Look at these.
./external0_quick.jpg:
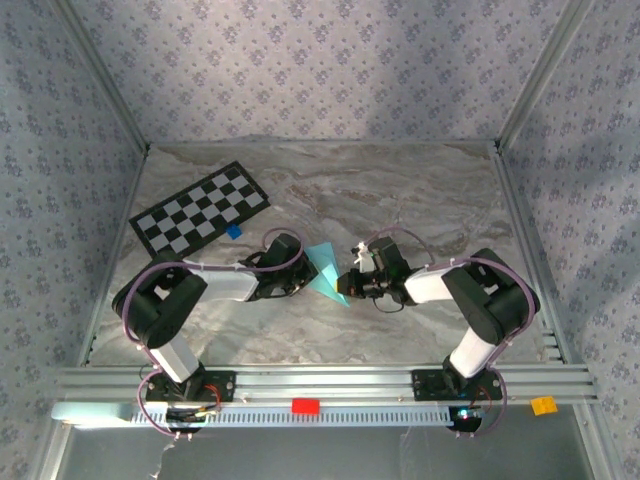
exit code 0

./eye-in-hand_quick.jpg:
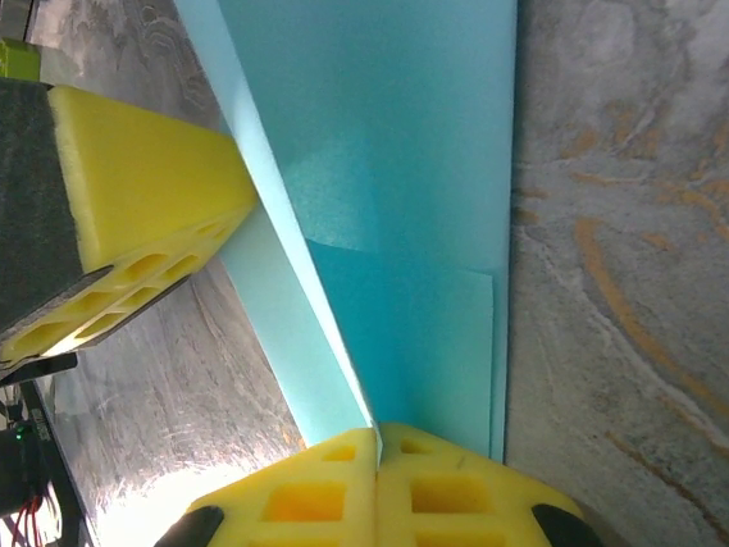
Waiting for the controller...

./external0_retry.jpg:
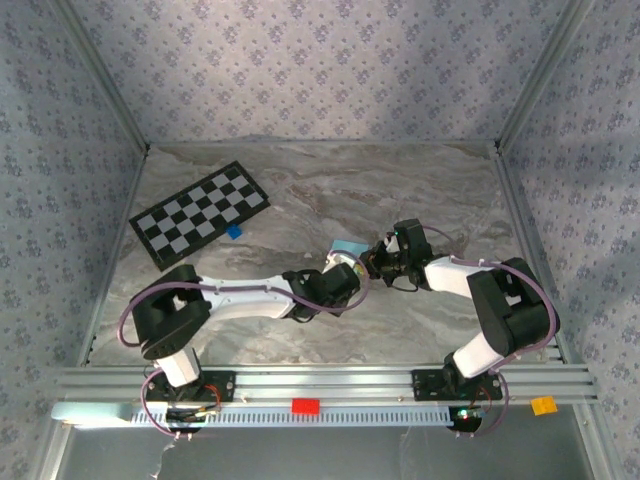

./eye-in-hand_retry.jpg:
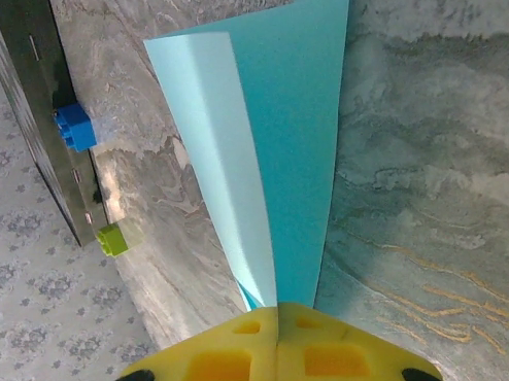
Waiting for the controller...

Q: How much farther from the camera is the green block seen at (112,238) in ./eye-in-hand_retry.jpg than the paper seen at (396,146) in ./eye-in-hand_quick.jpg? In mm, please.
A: 400 mm
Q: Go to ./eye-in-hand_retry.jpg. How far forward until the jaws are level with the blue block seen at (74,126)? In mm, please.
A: 279 mm
